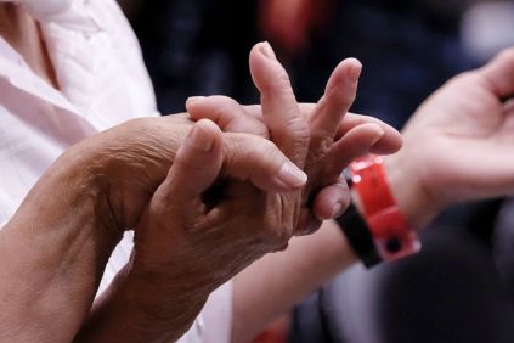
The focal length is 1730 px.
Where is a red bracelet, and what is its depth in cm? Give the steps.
Position in the image: (382, 209)
Endpoints: (360, 158), (402, 257)
Size in pixels = √((402 − 360)² + (257 − 158)²) = 108 px
True size ≈ 6.3 cm
Distance = focal length × true size / size in pixels = 1730 × 6.3 / 108 = 100.9 cm
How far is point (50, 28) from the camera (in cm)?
91.8
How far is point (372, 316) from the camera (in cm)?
130.0
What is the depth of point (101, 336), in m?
0.815
